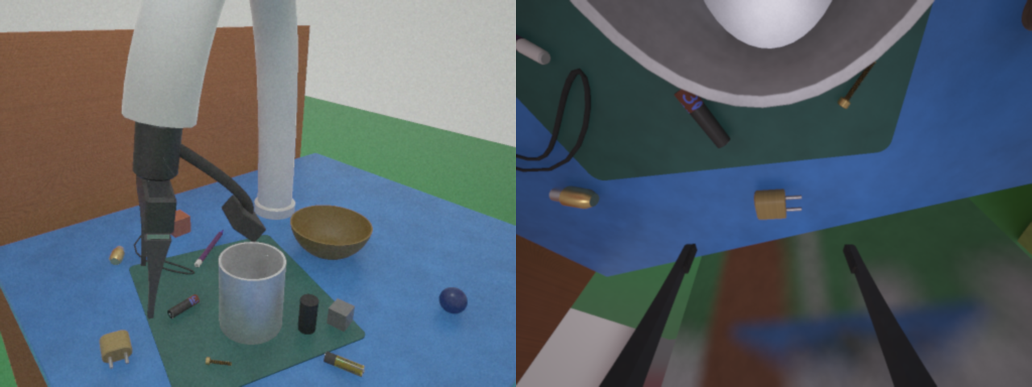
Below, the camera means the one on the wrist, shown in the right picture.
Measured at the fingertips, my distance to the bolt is 13 cm.
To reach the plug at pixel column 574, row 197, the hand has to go left.
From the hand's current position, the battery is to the left.
